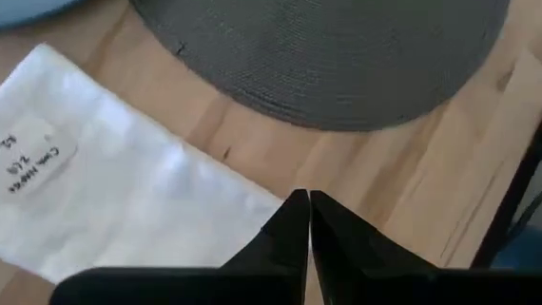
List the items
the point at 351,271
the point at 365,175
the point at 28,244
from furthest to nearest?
the point at 365,175
the point at 28,244
the point at 351,271

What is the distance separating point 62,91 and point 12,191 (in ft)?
0.243

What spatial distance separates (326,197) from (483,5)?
0.312 m

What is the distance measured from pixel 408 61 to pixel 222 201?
204mm

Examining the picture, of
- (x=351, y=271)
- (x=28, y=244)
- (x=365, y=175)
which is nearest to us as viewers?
(x=351, y=271)

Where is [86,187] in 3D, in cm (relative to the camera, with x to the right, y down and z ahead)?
(-12.9, 2.5, 21.6)

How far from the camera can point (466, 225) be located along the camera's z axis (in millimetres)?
284

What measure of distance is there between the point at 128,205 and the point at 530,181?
36.2 cm

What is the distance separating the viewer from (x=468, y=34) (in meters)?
0.286

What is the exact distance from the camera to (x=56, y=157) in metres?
0.213

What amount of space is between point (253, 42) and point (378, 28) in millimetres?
113

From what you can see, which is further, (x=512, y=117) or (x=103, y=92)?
(x=512, y=117)

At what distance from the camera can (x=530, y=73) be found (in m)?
0.301

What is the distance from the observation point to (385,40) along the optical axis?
26.8 centimetres

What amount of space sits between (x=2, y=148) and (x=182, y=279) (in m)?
0.242

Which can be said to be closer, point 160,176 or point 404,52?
point 160,176

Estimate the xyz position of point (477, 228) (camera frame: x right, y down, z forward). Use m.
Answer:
(0.197, 0.072, 0.286)

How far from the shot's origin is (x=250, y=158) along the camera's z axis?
24.3 cm

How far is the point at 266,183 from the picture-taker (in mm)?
245

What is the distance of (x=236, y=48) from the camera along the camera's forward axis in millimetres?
242

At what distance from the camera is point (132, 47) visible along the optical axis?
0.227m

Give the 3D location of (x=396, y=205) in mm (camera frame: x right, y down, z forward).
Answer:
(111, 47, 270)

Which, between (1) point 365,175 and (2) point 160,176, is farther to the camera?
(1) point 365,175
